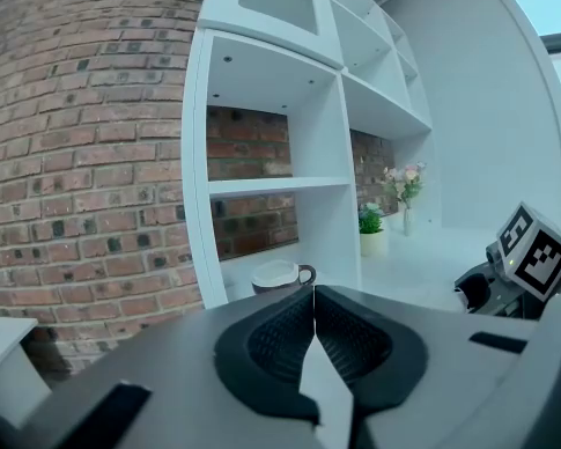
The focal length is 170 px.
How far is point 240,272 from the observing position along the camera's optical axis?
18.39 inches

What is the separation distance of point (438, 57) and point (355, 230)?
1059 millimetres

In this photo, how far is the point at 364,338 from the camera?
6.6 centimetres

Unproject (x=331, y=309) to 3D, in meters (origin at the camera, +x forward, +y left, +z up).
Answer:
(0.090, -0.027, -0.048)

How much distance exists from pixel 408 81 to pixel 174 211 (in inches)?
46.53

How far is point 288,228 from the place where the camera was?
0.624m

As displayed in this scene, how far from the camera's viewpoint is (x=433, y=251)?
1.465ft

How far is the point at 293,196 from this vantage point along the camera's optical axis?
61.8 cm

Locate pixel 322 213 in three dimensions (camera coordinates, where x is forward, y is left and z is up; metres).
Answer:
(0.412, -0.100, 0.026)

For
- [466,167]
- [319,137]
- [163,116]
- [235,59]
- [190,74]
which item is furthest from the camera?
[466,167]

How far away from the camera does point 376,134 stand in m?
0.709

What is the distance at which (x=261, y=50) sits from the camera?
0.213 meters

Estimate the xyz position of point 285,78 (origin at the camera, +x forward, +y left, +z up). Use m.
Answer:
(0.294, 0.002, 0.305)

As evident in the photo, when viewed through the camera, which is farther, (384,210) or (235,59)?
(384,210)

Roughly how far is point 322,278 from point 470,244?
555 millimetres

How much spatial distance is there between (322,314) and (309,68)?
0.395 metres

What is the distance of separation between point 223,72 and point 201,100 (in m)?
0.149

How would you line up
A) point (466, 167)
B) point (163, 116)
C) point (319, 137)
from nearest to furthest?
point (319, 137) < point (163, 116) < point (466, 167)

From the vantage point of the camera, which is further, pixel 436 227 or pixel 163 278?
pixel 436 227

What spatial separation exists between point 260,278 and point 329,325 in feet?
0.838

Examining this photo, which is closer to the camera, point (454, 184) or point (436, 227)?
point (454, 184)

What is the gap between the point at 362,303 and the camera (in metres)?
0.080

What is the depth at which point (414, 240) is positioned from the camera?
585 mm
